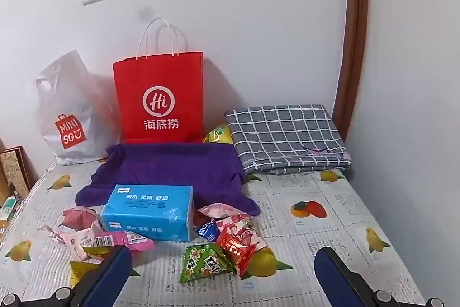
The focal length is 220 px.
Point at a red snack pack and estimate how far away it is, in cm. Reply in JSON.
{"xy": [237, 252], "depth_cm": 31.9}
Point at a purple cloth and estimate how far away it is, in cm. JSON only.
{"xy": [212, 168], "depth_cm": 54.6}
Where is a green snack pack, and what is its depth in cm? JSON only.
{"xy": [205, 260], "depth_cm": 30.0}
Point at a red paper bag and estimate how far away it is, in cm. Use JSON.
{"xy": [160, 90], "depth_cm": 50.3}
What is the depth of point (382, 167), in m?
0.531
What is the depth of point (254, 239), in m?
0.369
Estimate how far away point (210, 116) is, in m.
0.672
